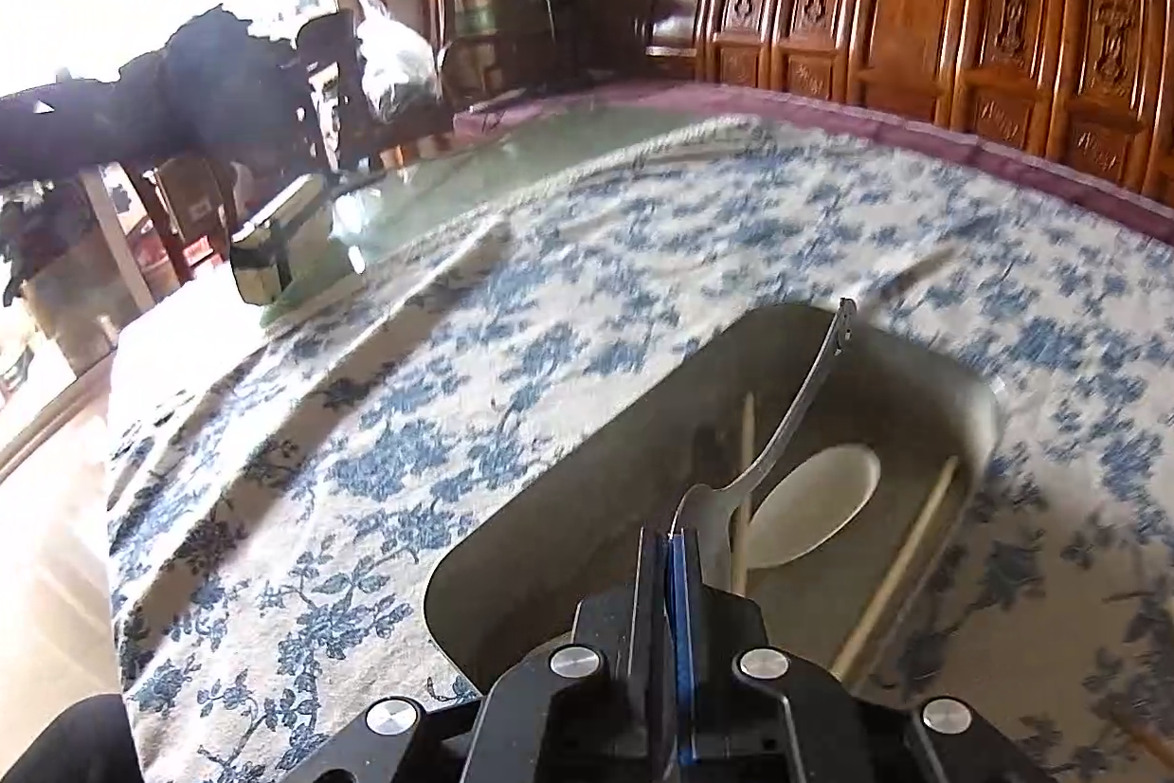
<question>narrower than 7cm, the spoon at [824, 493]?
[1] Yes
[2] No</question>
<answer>1</answer>
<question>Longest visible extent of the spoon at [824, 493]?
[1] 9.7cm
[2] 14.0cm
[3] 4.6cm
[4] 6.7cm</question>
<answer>4</answer>
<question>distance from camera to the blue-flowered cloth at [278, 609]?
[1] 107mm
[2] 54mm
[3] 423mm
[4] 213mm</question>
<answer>4</answer>
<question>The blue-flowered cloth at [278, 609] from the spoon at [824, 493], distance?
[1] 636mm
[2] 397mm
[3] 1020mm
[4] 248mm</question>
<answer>4</answer>
